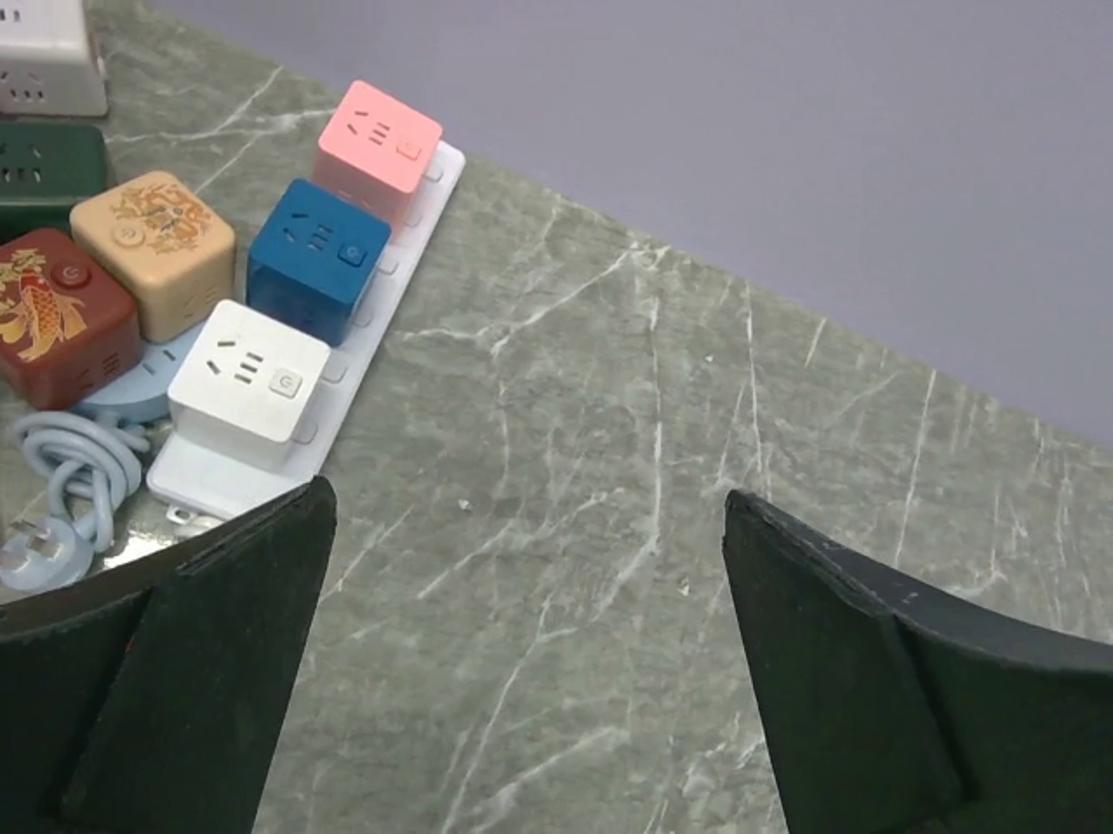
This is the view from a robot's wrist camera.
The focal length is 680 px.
Suppose two grippers wait at opposite side edges of the image. Which one, left or right, has the longer reach to the blue cube plug?

Right.

Reading the photo as a north-up map, which of the socket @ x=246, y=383 or the blue cube plug would you reach first when walking in from its southern edge?

The socket.

